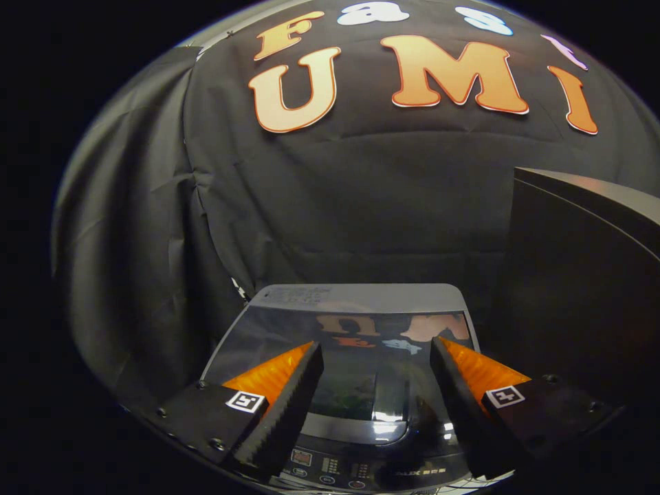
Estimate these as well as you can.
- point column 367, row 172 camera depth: 58.7 centimetres
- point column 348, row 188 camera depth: 63.2 centimetres
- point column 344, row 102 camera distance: 50.4 centimetres
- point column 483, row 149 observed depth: 43.1 centimetres
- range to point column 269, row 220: 82.0 centimetres
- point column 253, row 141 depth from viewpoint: 68.0 centimetres
